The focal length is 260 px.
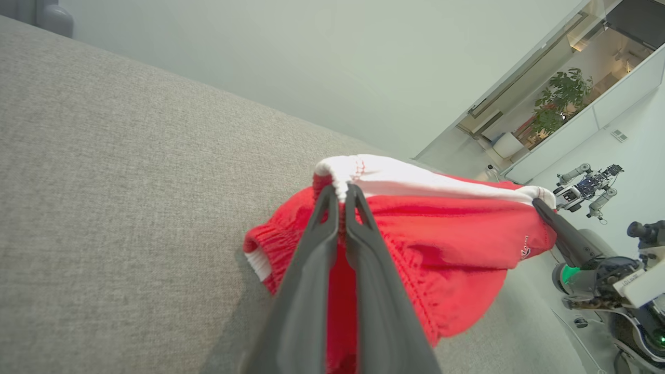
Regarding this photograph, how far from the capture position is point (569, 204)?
86.16 inches

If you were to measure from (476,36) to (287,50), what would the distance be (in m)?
0.44

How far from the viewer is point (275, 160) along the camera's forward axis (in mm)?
220

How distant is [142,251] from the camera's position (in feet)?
0.38

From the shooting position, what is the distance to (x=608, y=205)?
2156 mm

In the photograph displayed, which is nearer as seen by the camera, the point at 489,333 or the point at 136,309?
the point at 136,309

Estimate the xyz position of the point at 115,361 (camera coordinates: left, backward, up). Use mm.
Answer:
(80, -88, -67)

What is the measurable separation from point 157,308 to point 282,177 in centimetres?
12.4

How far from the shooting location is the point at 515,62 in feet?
2.16

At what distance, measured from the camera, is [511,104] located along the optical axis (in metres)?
3.21

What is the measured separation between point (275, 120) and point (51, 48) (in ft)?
0.59

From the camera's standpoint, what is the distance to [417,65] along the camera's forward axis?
0.60 m

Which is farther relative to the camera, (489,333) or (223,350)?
(489,333)

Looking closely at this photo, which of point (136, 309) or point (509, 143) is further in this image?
point (509, 143)

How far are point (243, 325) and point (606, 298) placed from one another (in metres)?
0.33

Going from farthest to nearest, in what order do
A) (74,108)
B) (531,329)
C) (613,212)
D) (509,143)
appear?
(509,143) → (613,212) → (531,329) → (74,108)

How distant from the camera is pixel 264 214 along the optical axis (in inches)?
6.85

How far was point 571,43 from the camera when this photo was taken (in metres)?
2.52

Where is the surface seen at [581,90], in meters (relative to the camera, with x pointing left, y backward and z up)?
(-3.015, -2.908, 1.071)

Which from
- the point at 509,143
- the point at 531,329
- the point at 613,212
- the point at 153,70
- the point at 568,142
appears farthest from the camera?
the point at 509,143

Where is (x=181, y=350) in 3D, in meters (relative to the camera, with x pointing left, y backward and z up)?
(0.062, -0.102, -0.071)

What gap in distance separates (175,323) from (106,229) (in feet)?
0.18

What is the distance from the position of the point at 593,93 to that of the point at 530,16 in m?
3.51
